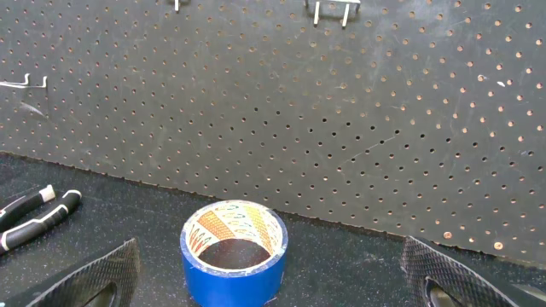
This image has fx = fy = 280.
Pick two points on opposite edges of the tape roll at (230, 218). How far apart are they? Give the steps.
Actual size ≈ 8.1 cm
Edges: (182, 253), (285, 253)
Apparent size = 285 − 182 = 103 px
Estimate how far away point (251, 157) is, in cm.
33.4
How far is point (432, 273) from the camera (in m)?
0.082
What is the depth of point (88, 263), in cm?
7.5
